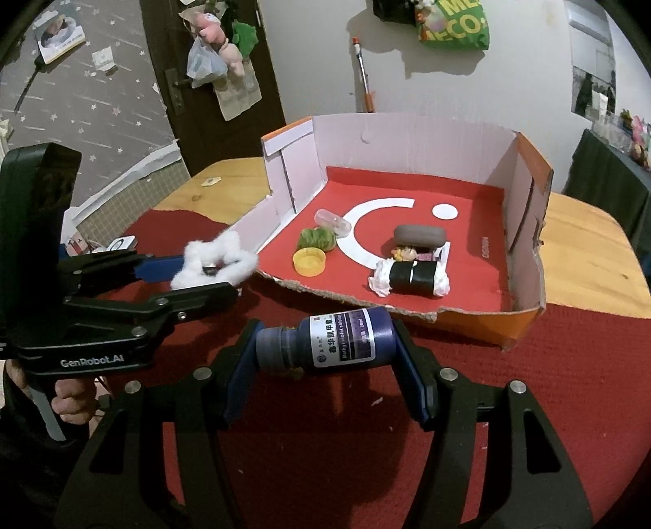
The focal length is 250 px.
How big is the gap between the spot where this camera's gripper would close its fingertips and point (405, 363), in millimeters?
54

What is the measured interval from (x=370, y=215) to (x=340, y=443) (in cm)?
24.5

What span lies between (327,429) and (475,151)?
31.7 centimetres

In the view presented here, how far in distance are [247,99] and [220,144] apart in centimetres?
33.8

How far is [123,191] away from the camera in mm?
795

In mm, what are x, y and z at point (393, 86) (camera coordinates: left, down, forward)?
(-368, -914, 1052)

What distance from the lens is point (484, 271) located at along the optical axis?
201mm

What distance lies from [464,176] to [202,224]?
0.389m

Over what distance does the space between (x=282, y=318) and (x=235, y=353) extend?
0.127 meters

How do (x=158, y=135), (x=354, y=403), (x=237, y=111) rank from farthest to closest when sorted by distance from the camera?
(x=237, y=111) > (x=158, y=135) > (x=354, y=403)

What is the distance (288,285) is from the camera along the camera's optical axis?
0.602 ft

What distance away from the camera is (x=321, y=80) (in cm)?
122.7

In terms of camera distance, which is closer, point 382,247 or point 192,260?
point 192,260

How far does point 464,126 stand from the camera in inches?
9.00

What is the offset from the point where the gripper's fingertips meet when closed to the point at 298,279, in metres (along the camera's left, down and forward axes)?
(0.024, -0.018, 0.105)

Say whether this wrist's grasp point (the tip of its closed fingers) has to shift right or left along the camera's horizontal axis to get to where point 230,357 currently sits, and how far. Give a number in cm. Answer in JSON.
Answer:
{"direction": "left", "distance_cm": 3.5}

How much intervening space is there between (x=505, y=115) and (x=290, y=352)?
4.524 feet

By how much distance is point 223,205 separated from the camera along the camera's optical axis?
40.8 cm

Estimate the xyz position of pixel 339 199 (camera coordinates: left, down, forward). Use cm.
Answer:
(-2.2, -8.3, 33.5)

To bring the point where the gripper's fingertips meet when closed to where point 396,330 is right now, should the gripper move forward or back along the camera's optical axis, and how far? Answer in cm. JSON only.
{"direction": "back", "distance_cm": 3.0}

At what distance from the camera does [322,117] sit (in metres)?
0.308

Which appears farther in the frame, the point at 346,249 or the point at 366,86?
the point at 366,86

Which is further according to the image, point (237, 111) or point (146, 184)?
point (237, 111)

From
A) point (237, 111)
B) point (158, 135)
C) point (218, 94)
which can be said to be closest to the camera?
point (158, 135)

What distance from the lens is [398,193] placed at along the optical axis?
0.321 m

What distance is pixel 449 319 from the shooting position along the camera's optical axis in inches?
5.31

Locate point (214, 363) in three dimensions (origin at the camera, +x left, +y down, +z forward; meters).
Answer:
(0.040, 0.038, 0.080)
